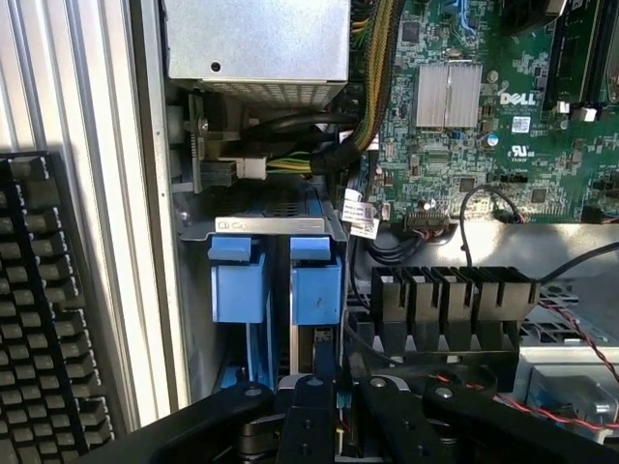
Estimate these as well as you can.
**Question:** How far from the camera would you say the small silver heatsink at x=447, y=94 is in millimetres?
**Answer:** 267 millimetres

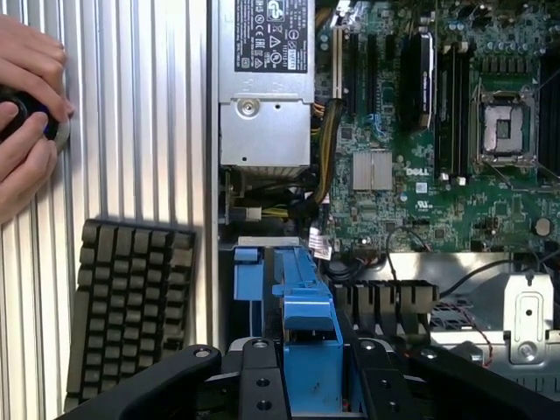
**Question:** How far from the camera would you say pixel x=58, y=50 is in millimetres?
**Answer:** 359 millimetres

